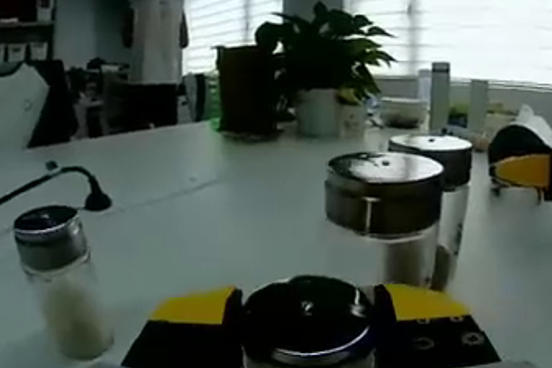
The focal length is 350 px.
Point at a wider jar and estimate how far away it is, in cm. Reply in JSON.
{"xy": [383, 196], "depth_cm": 13.4}
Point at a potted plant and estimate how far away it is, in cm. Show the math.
Pixel: (324, 53)
Endpoints: (277, 87), (380, 44)
Size in pixels = sqrt((380 - 277)^2 + (87 - 44)^2) = 112 px
True size ≈ 30.8 cm
Depth = focal length * true size / size in pixels = 350 * 30.8 / 112 = 96.2 cm
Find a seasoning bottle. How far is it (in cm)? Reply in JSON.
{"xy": [50, 239], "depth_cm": 13.6}
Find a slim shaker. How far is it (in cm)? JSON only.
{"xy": [452, 151], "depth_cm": 19.0}
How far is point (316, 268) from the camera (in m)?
0.29
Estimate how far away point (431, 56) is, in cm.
237.5
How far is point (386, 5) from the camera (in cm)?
252.9
